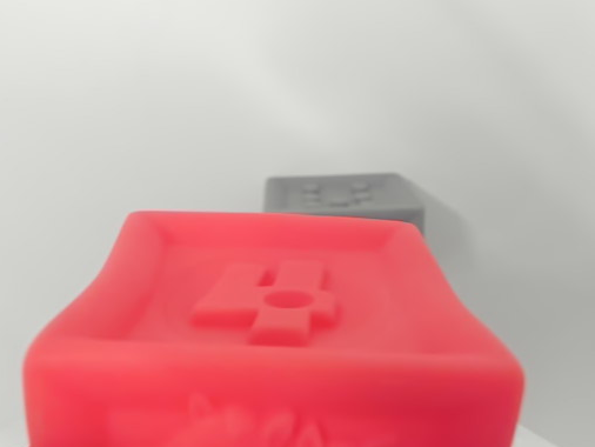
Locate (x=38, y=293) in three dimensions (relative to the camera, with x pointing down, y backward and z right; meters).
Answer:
(0.031, -0.259, -0.113)

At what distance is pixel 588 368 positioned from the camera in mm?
276

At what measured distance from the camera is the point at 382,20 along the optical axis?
23.0cm

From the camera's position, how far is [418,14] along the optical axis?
23.0 centimetres

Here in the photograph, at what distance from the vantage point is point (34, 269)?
0.838 feet

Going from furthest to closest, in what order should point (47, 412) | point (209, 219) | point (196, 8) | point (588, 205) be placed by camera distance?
point (588, 205) → point (196, 8) → point (209, 219) → point (47, 412)

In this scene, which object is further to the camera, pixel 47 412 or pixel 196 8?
pixel 196 8

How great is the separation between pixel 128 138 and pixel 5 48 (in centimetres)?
5.7

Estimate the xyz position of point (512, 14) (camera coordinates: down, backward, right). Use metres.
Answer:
(-0.080, -0.231, 0.082)

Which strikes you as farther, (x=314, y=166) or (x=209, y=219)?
(x=314, y=166)

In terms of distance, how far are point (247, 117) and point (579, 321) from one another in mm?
171

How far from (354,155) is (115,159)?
0.098 metres

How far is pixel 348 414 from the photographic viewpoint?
0.230 ft

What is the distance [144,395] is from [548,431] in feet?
0.874

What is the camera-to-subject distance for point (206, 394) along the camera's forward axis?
69 mm

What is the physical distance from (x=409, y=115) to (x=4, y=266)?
18.3 centimetres

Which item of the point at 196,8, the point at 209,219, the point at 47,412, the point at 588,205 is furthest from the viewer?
the point at 588,205

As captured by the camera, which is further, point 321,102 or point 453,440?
point 321,102

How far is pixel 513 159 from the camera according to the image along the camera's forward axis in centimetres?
24.8

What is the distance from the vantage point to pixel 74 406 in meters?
0.069

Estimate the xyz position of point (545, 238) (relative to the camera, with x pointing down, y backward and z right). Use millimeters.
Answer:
(6, -258, 105)

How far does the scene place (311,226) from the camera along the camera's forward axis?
0.348 feet
